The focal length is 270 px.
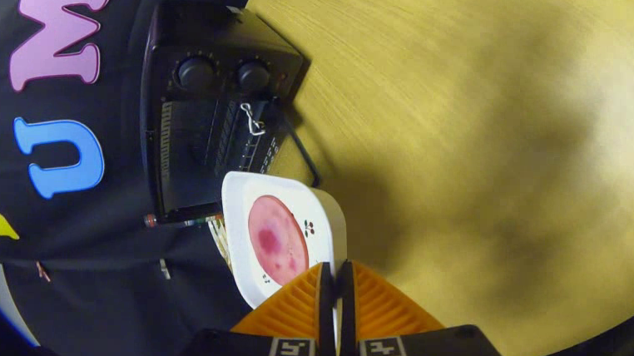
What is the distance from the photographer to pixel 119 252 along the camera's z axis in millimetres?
890

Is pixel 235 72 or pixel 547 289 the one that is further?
pixel 235 72

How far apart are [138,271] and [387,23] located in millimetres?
1214

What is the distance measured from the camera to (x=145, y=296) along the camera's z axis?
32.06 inches

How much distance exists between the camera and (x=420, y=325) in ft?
0.259

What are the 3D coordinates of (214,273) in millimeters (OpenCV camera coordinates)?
(-431, 458, 1018)

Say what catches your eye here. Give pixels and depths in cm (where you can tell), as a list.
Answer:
- wooden table (508,96): 14.6 cm
- white square plate (317,212)
- black toaster oven (192,29): 23.8 cm

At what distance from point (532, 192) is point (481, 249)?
73 mm

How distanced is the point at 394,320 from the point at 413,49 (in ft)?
0.707

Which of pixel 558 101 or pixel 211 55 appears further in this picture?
pixel 211 55

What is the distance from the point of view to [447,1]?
0.490 feet

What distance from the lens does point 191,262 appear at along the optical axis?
1019 mm

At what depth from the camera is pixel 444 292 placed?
0.765 ft

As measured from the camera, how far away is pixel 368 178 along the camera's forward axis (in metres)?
0.275

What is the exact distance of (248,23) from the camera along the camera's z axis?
310 millimetres

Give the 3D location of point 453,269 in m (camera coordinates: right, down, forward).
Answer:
(0.124, 0.101, 0.220)

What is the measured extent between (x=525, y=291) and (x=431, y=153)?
168 millimetres

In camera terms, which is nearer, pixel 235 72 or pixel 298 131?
pixel 235 72
